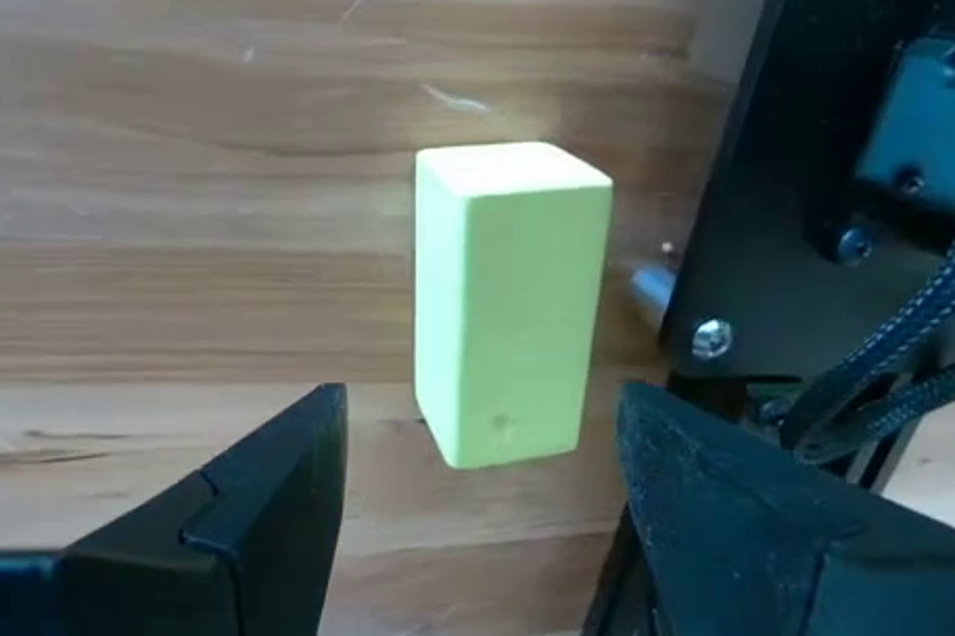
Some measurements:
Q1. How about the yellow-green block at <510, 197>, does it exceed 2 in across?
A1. nope

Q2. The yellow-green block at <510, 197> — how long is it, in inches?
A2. 2.6

